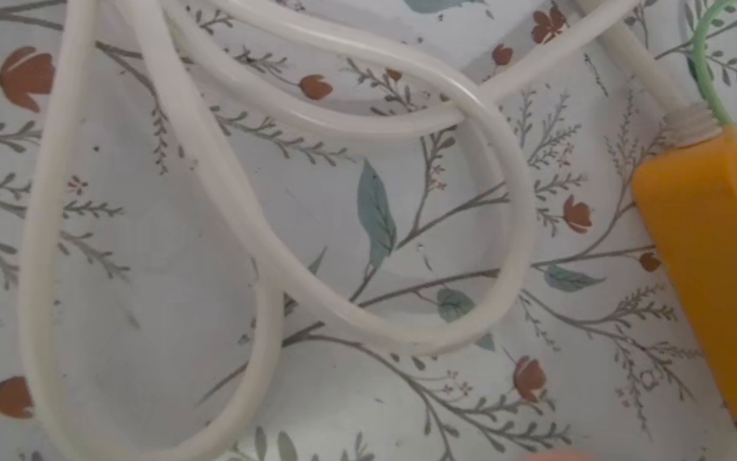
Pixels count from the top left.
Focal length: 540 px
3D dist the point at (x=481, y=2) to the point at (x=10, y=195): 149 mm
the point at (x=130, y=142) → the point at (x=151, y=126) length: 7 mm
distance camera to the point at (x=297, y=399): 139 mm
